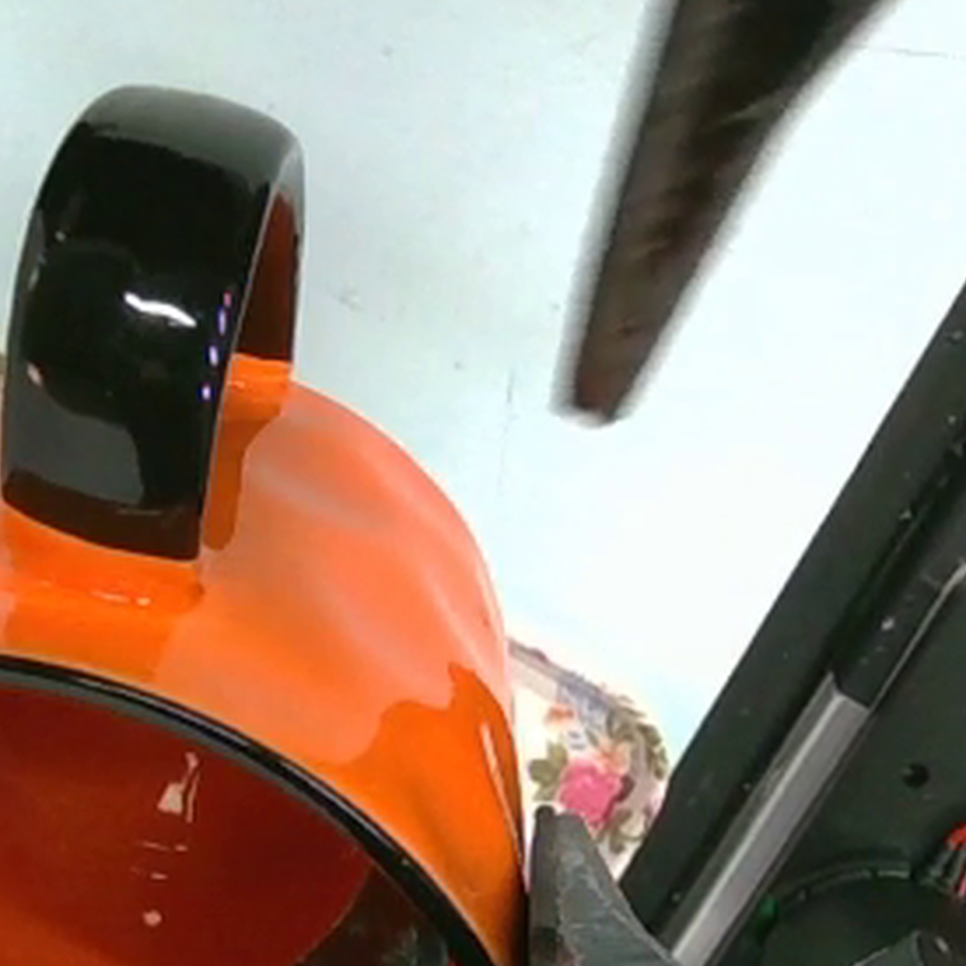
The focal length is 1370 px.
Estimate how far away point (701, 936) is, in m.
0.362
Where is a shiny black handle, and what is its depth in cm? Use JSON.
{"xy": [159, 274], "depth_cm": 9.6}
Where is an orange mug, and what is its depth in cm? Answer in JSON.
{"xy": [71, 736], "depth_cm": 16.3}
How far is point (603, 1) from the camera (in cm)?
30.2
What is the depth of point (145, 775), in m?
0.165
